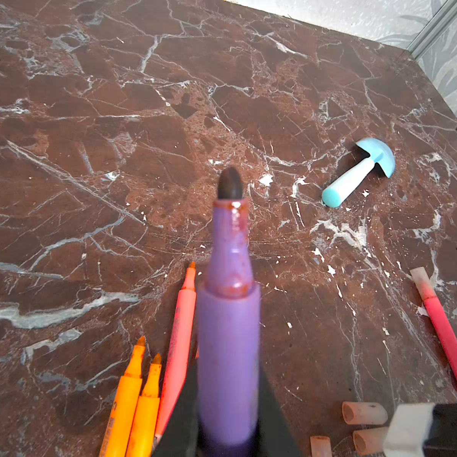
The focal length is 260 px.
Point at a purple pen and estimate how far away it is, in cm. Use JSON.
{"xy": [228, 292], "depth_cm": 5.6}
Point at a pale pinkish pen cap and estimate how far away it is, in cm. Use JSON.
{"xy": [424, 284], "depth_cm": 31.1}
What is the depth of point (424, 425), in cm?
12.1
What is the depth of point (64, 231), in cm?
21.6
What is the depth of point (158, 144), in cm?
28.6
